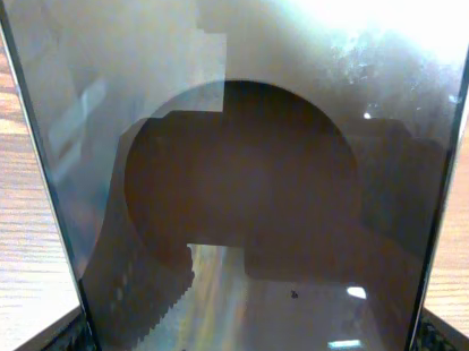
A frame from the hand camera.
wrist cam: the phone above or below the jaws' center line, how far
A) down: 0.055 m
B) up: 0.055 m
B

